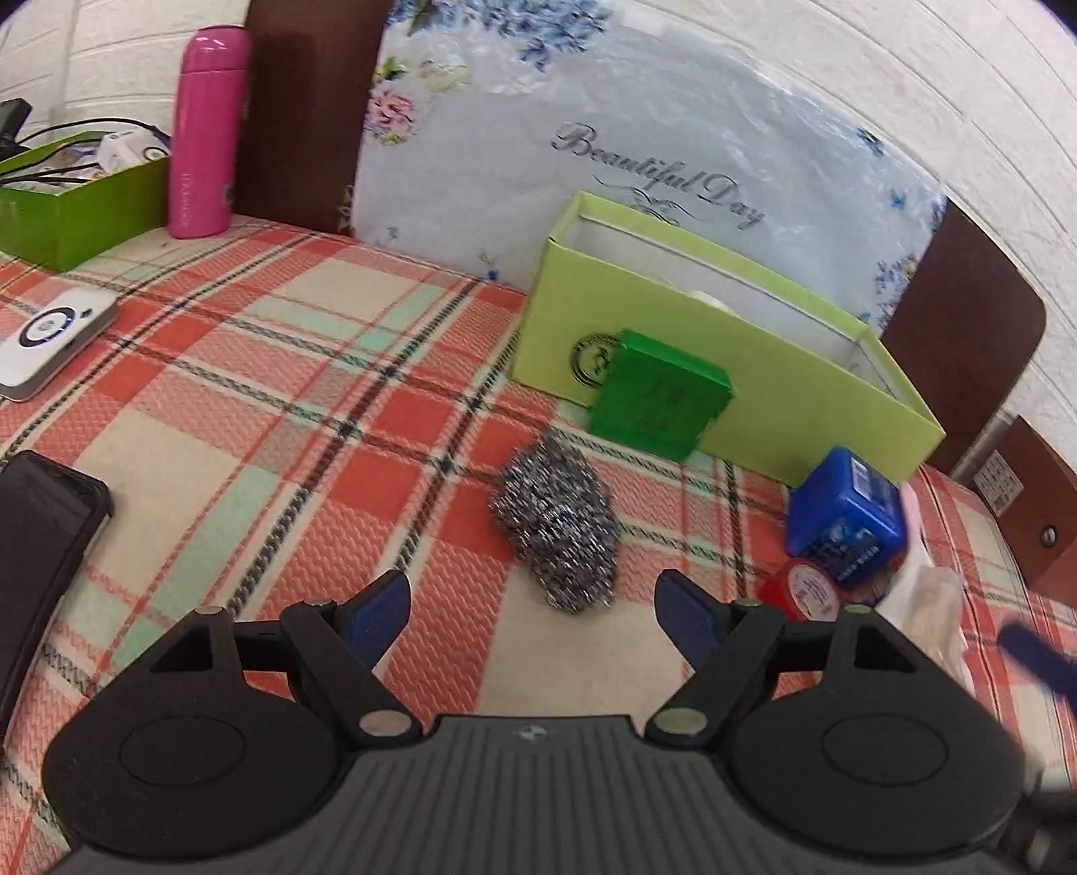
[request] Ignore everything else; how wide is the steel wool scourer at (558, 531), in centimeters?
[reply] 4.4 cm
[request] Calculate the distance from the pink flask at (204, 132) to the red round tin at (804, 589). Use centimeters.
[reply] 53.1 cm
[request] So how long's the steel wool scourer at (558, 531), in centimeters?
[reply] 7.1 cm
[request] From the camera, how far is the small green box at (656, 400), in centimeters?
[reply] 25.4 cm
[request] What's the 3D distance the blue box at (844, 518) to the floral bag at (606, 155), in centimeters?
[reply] 30.0 cm
